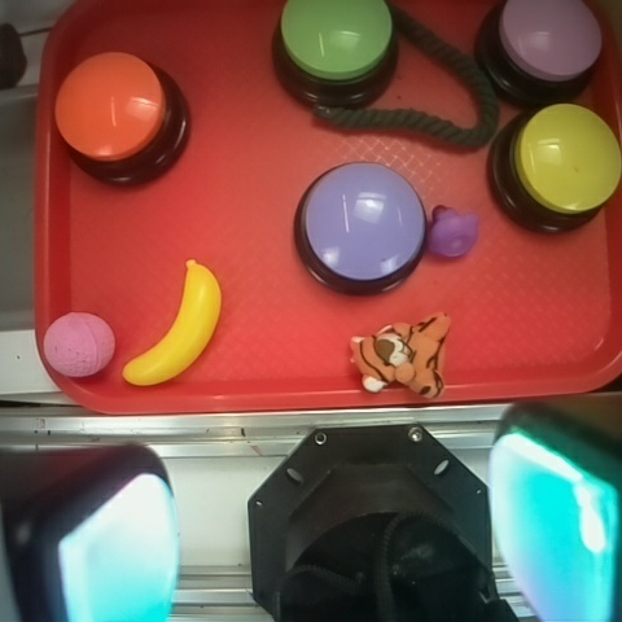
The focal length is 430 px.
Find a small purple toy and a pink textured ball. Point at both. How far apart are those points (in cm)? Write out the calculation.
Small purple toy: at (454, 231), depth ≈ 27.0 cm
Pink textured ball: at (78, 342), depth ≈ 24.8 cm
Gap across the image ≈ 23.8 cm
Depth gap = 27.0 - 24.8 = 2.2 cm
Distance = √(gap across the image² + depth gap²) = √(23.8² + 2.2²) = 23.9 cm
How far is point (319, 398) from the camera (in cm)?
27.7
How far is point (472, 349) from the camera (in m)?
0.29
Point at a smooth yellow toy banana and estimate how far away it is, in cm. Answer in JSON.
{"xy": [179, 327], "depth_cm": 26.2}
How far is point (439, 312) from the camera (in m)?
0.27
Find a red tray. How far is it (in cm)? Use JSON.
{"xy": [245, 279], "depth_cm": 28.8}
